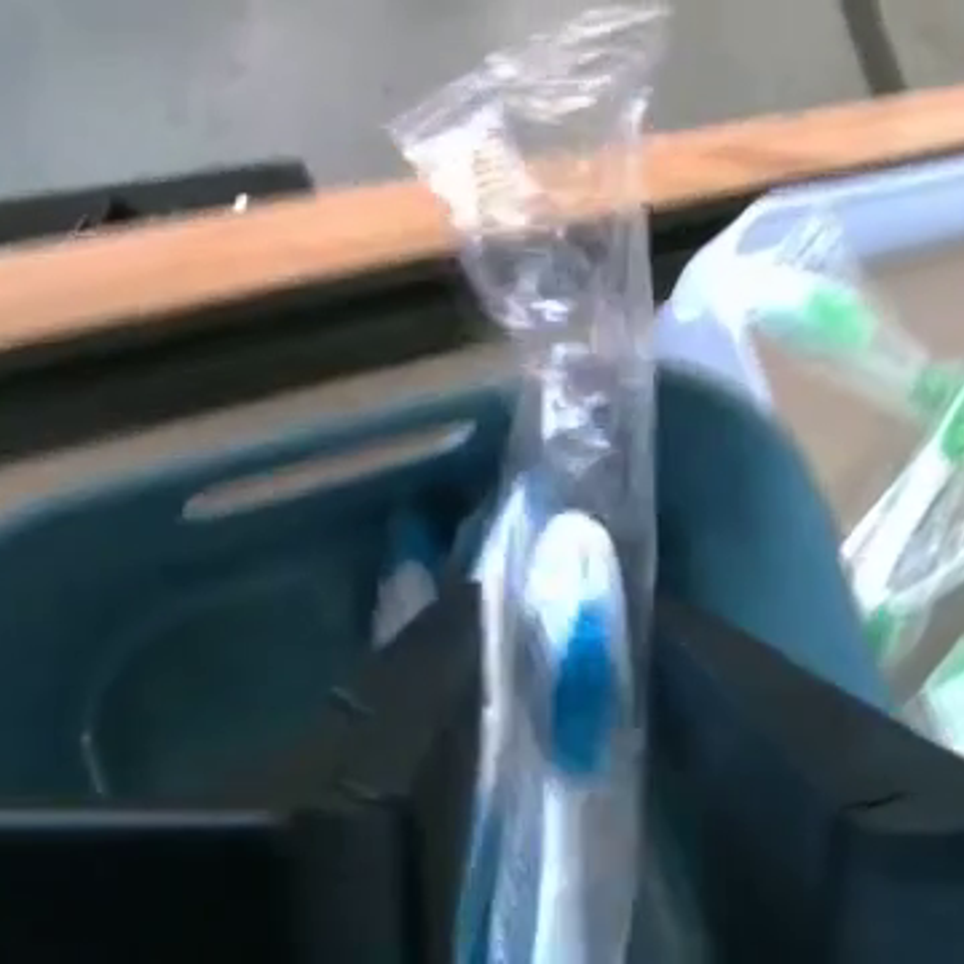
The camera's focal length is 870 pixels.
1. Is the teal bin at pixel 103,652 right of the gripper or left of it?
left
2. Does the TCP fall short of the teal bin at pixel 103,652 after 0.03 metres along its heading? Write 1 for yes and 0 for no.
1
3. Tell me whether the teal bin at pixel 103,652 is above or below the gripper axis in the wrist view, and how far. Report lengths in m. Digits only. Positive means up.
-0.033
